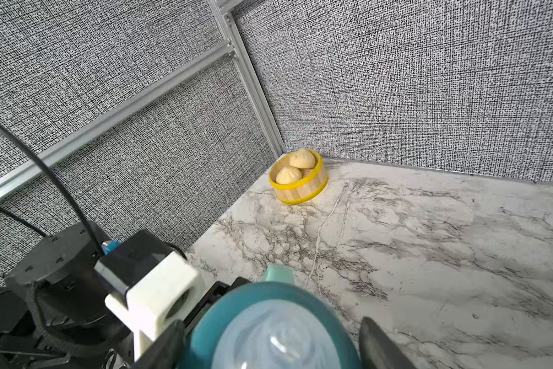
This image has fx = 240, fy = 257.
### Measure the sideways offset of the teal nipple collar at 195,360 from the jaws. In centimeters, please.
2.5 centimetres left

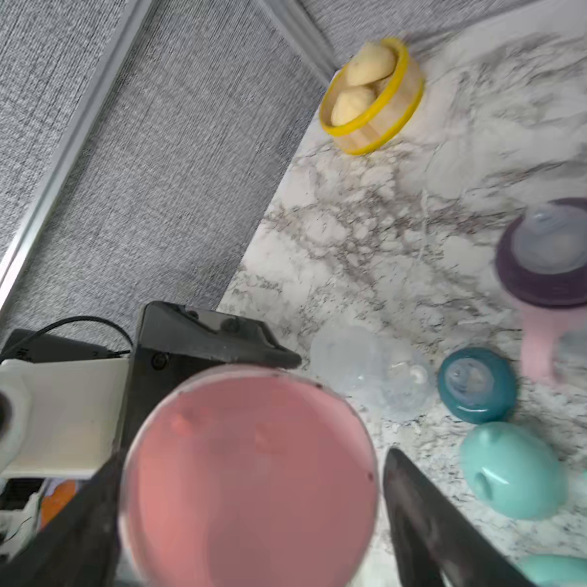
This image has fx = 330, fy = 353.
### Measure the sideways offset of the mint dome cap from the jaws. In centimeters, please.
19.3 centimetres right

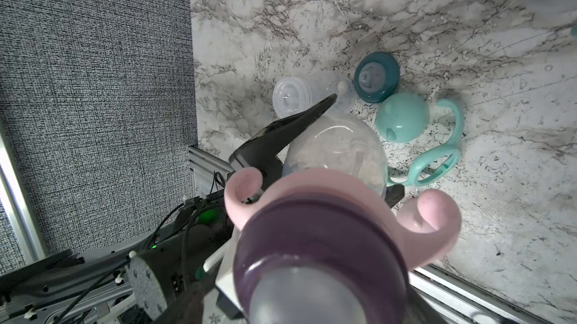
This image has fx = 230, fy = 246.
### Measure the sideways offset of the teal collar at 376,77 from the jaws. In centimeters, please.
10.9 centimetres right

